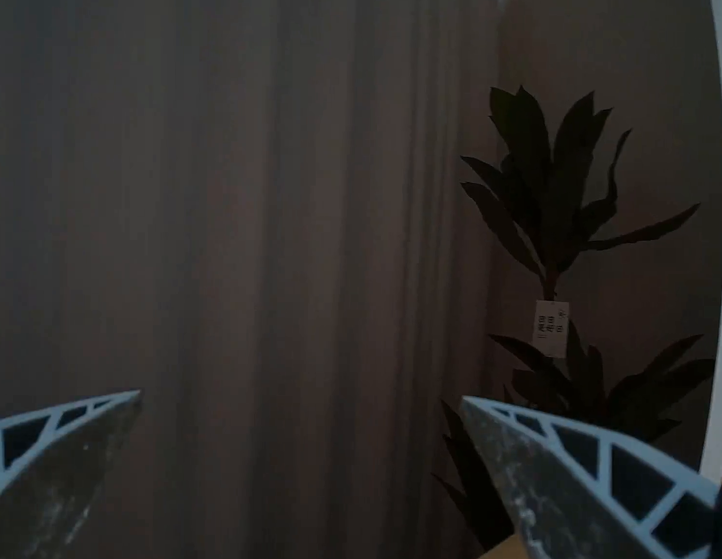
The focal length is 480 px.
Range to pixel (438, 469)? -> 130 centimetres
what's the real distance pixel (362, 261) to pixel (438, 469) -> 64 centimetres
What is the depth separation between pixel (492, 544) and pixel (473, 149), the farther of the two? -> 31 centimetres
